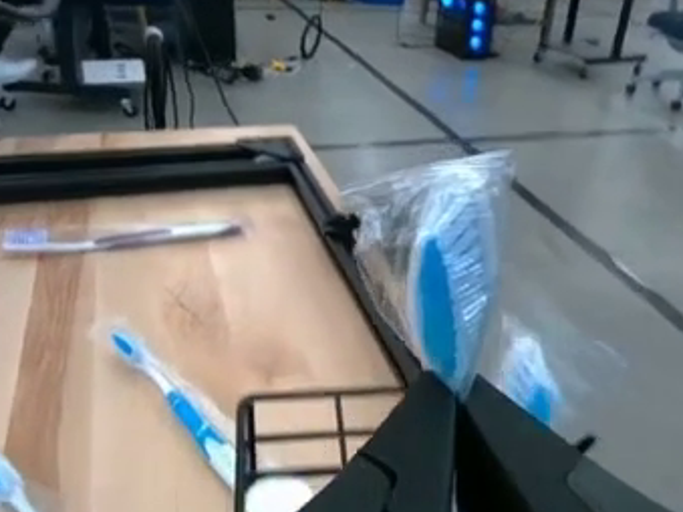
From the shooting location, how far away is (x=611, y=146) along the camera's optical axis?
3377 mm

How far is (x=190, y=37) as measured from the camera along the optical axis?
3.664 meters

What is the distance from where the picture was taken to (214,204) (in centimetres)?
62.8

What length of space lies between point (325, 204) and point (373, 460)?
0.534 metres

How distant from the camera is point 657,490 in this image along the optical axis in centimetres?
138.9

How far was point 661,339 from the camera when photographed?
1.888 metres

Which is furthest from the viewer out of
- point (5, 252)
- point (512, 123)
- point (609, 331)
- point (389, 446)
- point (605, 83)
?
point (605, 83)

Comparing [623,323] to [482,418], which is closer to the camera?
[482,418]

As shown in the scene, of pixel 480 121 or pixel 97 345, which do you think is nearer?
pixel 97 345

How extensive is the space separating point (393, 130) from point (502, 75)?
1.453m

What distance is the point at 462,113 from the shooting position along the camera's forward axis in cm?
367.6

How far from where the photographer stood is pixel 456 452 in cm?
8.2

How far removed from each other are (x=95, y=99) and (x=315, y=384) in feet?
10.787

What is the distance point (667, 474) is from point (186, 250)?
1343mm

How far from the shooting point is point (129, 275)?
51.7cm

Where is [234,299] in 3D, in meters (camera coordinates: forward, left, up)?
(0.494, 0.078, -0.033)

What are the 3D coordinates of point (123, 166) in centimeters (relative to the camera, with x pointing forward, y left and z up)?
(67.3, 21.5, 8.8)

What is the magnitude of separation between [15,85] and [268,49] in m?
1.776

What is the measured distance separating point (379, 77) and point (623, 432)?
3145mm

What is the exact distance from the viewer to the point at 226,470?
1.120 ft

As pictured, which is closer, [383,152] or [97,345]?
[97,345]

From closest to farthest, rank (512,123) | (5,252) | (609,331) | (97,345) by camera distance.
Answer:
(97,345) → (5,252) → (609,331) → (512,123)

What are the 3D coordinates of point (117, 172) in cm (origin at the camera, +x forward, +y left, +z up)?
(64.0, 21.0, 7.8)
